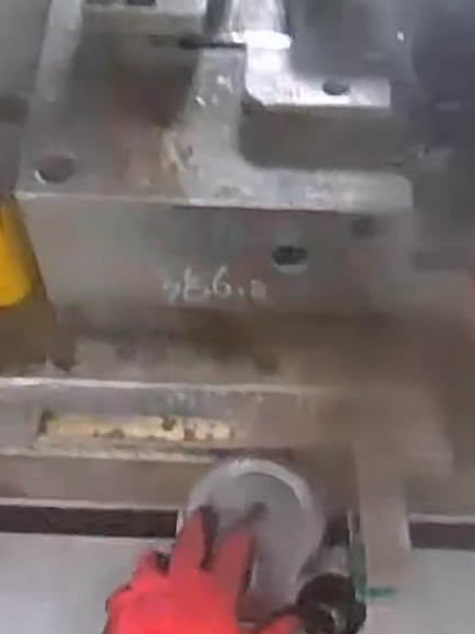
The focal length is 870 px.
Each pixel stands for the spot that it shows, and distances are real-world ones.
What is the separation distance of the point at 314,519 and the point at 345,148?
26.6cm

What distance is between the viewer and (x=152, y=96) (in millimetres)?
517

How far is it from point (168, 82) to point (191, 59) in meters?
0.021

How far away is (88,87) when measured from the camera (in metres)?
0.518

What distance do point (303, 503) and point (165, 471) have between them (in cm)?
12.4

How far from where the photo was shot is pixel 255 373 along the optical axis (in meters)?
0.584

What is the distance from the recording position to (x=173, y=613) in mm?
505

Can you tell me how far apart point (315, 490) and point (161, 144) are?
0.283 meters

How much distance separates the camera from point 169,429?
2.167 ft

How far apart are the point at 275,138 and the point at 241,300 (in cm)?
10.1

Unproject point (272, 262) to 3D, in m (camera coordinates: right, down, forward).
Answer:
(0.021, -0.031, 0.529)

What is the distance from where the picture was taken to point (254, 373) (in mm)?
584

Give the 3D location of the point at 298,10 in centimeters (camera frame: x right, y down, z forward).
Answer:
(3.7, -18.2, 55.3)

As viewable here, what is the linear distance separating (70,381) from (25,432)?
0.331ft

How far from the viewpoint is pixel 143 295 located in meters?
0.564

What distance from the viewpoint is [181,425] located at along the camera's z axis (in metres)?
0.665

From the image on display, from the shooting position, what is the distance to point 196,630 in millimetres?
497

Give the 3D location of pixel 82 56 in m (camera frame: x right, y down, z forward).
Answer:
(-0.090, -0.149, 0.526)
